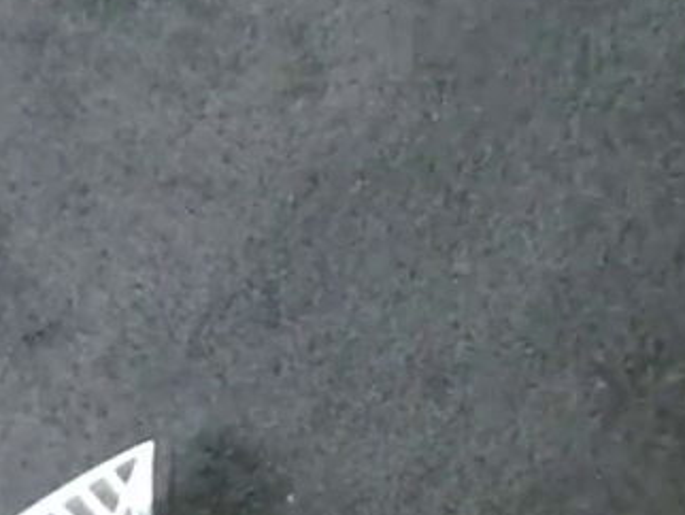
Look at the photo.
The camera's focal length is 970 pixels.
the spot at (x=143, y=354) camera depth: 13 centimetres.
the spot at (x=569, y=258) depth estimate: 14 centimetres.
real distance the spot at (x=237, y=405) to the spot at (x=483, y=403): 3 centimetres.
